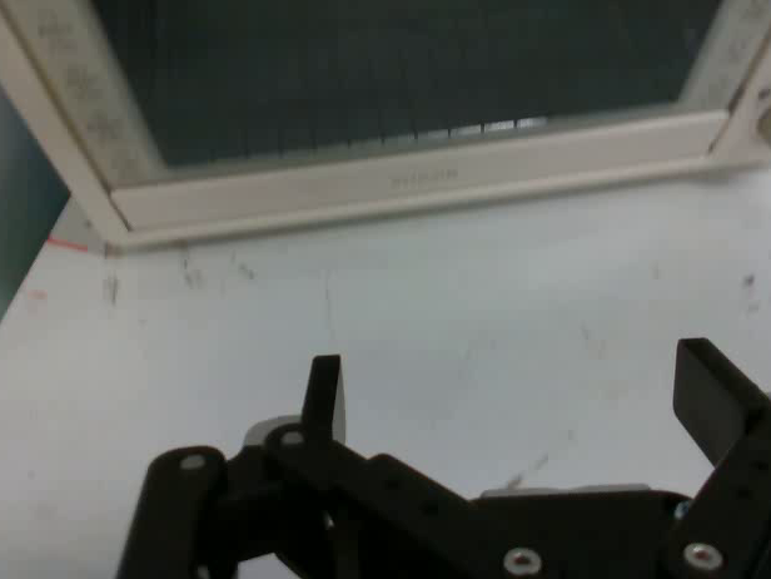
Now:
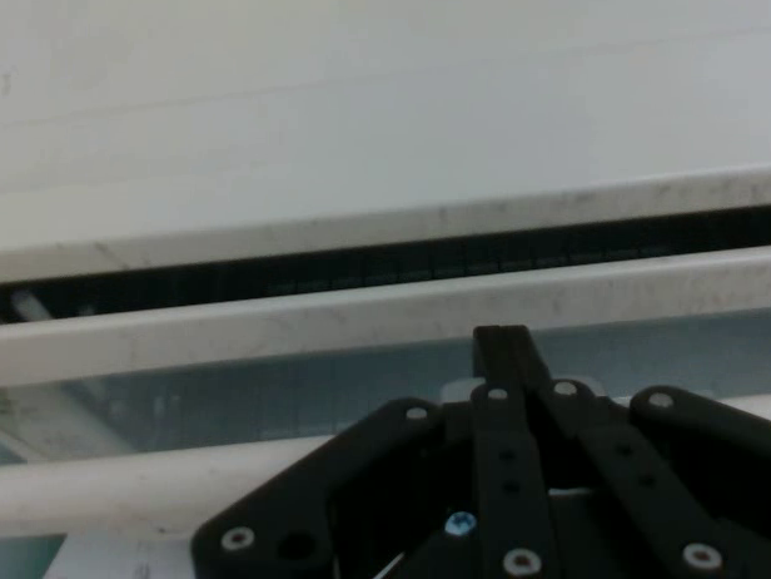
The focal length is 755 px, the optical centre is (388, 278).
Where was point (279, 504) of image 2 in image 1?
on the gripper
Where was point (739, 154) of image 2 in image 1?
out of view
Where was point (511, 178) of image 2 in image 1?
out of view
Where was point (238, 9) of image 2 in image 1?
out of view
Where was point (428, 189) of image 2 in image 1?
out of view
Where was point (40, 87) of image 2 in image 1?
out of view
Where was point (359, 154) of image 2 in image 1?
out of view
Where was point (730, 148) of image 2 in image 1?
out of view
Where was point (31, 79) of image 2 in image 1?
out of view
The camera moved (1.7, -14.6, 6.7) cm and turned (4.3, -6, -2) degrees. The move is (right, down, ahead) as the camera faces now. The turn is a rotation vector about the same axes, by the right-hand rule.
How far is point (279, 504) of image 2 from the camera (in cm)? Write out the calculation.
Same point in image 1: it moves with the camera, so can't triangulate
Depth ≈ 11.6 cm
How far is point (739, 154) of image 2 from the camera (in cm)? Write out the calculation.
Same point in image 1: out of view, so can't triangulate
Depth ≈ 21.2 cm
